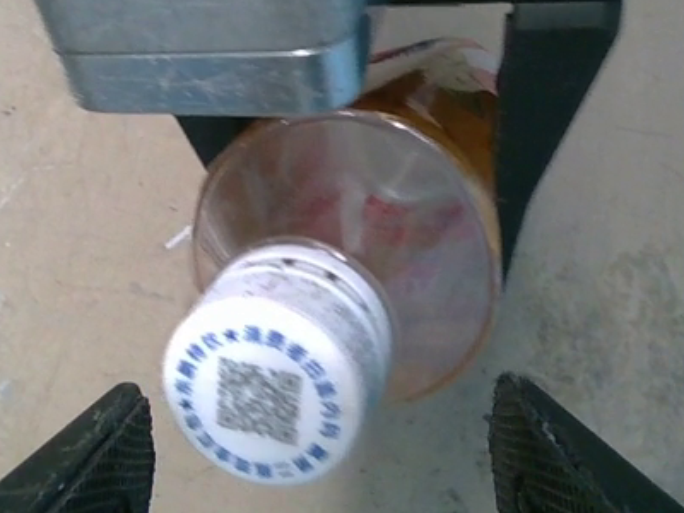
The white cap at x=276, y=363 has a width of 2.8 centimetres.
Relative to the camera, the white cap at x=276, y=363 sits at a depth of 8.9 centimetres.
